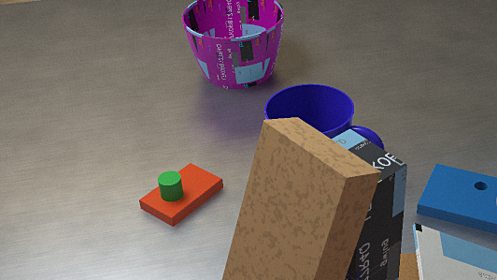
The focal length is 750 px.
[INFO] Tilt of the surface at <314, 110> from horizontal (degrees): 84
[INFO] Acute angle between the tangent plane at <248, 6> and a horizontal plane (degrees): 82
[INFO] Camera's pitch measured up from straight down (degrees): 54
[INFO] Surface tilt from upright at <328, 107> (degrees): 6
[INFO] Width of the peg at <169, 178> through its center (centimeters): 2
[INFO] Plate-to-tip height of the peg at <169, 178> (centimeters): 2
